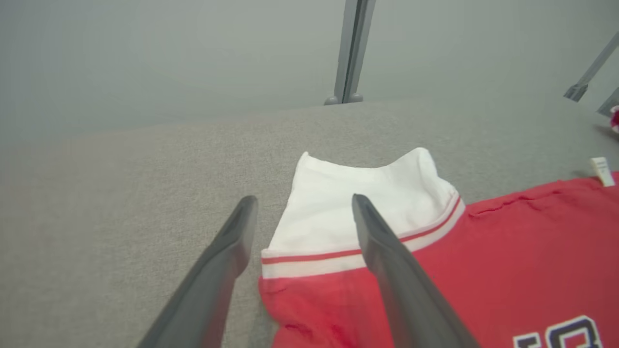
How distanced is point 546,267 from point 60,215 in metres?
0.378

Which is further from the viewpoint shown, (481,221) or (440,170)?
(440,170)

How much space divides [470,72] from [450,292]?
2.637 ft

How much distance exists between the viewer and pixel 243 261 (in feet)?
0.281

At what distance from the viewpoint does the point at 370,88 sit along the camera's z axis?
65.6 centimetres

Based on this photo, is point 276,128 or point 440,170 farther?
point 276,128

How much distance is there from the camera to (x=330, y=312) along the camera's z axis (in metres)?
0.132

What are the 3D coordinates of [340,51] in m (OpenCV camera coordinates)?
(0.075, -0.318, 0.557)

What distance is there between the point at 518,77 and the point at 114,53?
113.7cm

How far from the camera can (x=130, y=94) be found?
0.481 metres

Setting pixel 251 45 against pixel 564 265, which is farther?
pixel 251 45

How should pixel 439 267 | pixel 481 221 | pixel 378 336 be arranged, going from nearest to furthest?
pixel 378 336
pixel 439 267
pixel 481 221

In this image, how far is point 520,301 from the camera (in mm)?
146

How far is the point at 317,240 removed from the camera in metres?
0.156

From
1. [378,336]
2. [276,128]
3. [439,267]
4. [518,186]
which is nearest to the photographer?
[378,336]

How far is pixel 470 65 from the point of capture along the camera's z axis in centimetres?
69.0

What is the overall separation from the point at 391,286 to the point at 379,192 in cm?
13.0

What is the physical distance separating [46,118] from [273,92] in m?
0.474

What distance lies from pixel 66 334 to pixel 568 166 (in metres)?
0.464

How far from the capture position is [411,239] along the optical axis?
15.5 centimetres

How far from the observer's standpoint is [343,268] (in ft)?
0.491

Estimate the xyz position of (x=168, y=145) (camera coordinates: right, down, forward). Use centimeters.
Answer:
(-15.6, -4.4, 26.0)

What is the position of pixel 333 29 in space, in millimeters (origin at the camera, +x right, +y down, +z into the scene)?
(54, -345, 516)
